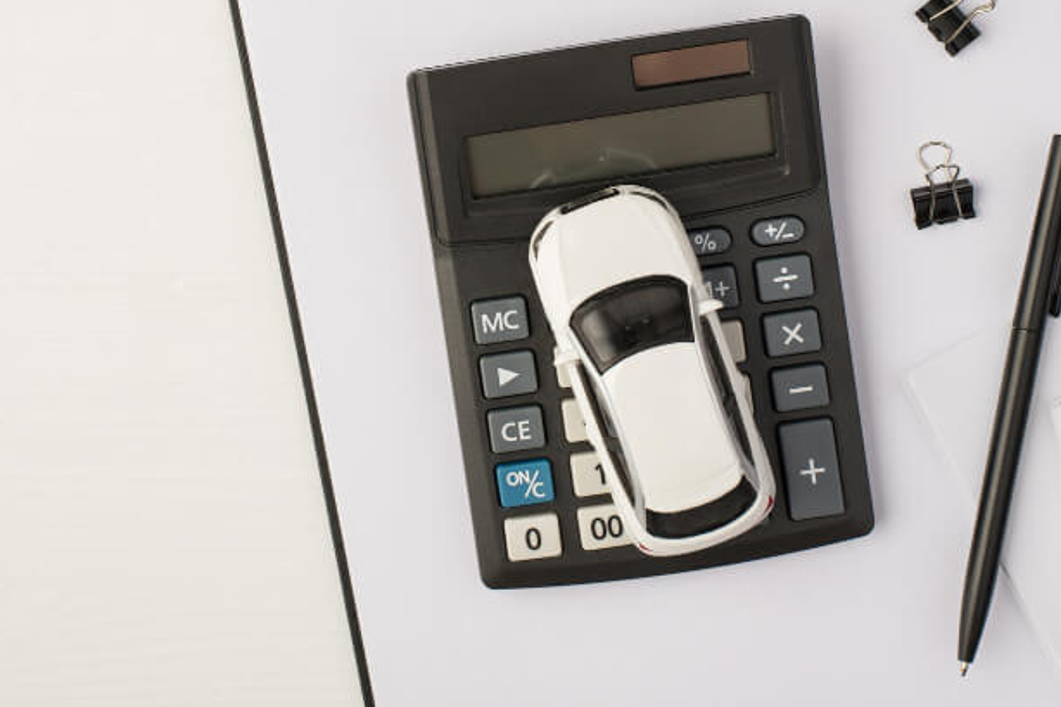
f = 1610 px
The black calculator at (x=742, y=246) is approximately 10.3 cm in width.
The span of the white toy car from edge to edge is 3.8 cm.
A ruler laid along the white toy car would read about 8.9 cm.
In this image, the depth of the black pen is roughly 42.3 cm.
